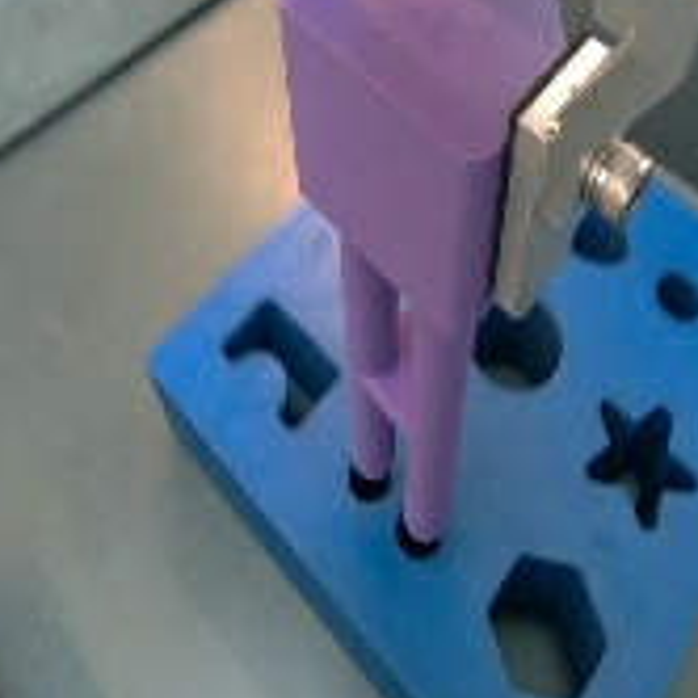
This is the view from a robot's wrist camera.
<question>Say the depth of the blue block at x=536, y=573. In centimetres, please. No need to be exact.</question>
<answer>Around 27 cm.</answer>
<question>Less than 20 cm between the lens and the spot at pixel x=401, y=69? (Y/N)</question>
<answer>Y</answer>
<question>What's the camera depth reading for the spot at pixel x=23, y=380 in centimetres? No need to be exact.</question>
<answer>37 cm.</answer>
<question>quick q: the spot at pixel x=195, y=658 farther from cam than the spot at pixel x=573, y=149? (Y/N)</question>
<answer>Y</answer>
